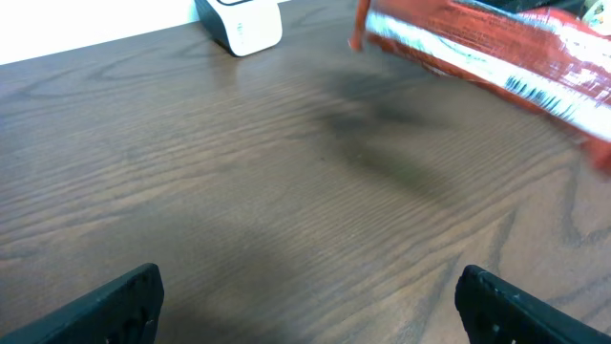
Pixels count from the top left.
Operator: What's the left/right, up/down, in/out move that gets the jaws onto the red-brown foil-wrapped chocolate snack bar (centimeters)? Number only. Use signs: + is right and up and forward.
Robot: [10.0, 6.0, 7.5]
